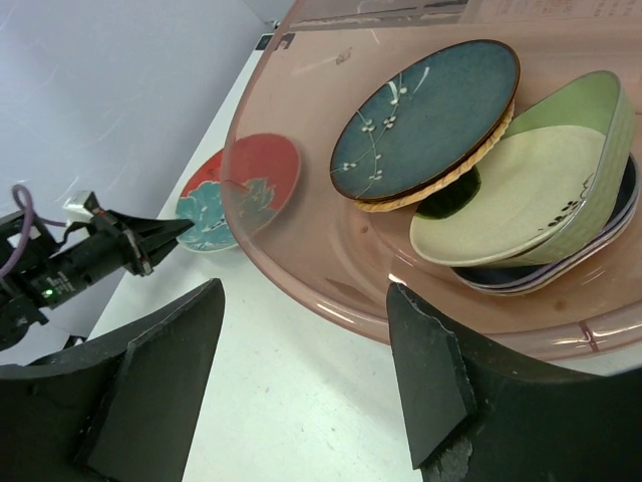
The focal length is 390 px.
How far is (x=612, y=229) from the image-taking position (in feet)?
0.807

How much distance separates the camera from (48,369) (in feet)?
0.214

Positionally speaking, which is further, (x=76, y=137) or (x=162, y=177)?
(x=162, y=177)

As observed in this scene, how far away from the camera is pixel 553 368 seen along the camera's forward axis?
75 mm

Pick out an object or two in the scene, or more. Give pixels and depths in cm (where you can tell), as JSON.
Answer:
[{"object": "cream plate", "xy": [512, 196], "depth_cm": 30.0}, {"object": "reddish-brown bin", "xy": [331, 271]}, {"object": "dark teal plate", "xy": [426, 115], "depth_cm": 41.2}]

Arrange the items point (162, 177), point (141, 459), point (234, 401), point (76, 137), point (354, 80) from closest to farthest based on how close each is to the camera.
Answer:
point (141, 459) < point (234, 401) < point (354, 80) < point (76, 137) < point (162, 177)

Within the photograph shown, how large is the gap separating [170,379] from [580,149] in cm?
30.3

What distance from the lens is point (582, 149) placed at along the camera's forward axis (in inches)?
10.82

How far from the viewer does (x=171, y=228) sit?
1.824 ft

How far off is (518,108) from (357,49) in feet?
0.922

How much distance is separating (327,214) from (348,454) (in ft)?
0.866

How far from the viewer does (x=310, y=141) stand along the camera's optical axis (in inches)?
21.90

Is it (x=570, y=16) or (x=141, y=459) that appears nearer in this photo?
(x=141, y=459)

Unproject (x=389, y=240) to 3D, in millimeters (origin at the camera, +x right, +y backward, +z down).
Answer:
(73, -418, -7)

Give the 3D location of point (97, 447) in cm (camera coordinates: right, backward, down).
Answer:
(-3.8, -6.6, 3.4)

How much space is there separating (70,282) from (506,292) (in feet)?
1.587

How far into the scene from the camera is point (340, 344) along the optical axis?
41.1 centimetres

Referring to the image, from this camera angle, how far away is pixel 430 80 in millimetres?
431
